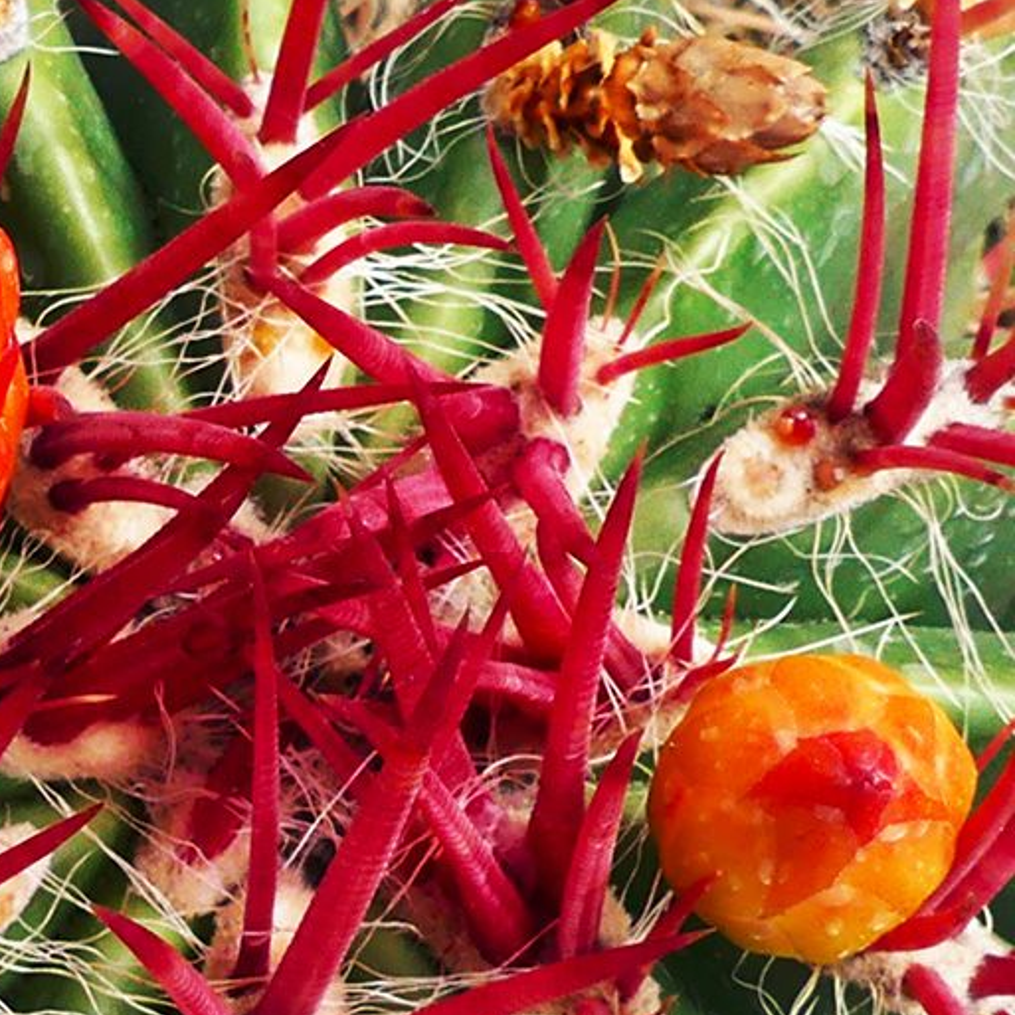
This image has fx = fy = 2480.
[request] Find how much deeper the dried brown flower remnant at (659, 101) is than point (685, 808) in this image.
A. 3 cm
B. 2 cm
[reply] A
[request] How much distance separates the camera from point (188, 331)?
A. 105 cm
B. 24 cm
C. 12 cm
D. 50 cm
[reply] B
[request] So how far away from us is point (463, 319) in this picture?
A. 24 cm
B. 16 cm
C. 38 cm
[reply] A
[request] Distance between the dried brown flower remnant at (659, 101) and point (188, 331) please
A. 2 cm
B. 3 cm
C. 7 cm
D. 5 cm
[reply] D
